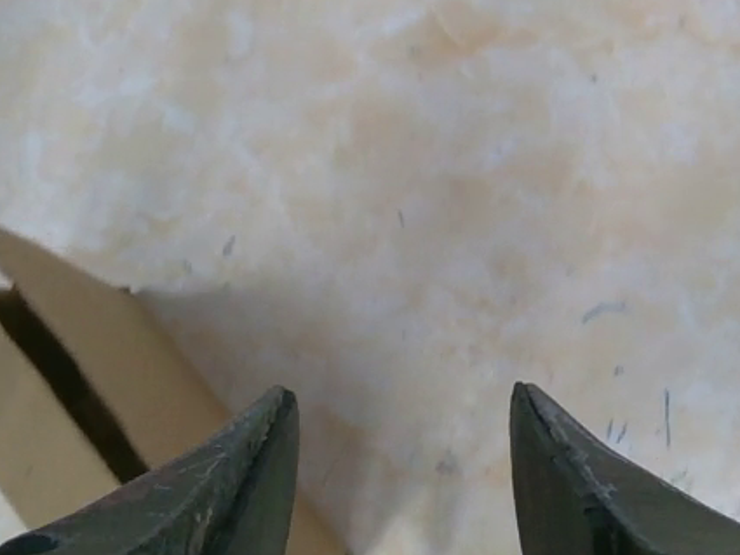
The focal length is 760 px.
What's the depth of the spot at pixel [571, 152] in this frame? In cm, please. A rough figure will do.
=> I'd estimate 34 cm.
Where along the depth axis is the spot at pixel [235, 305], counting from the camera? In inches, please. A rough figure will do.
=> Maybe 15 in.
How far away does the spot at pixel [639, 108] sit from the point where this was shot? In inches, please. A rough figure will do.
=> Estimated at 13 in.
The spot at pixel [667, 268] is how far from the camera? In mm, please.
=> Roughly 326 mm from the viewpoint.
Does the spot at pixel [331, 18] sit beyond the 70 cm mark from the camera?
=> nope
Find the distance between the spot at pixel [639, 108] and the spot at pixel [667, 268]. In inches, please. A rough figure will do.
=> Looks like 3 in.
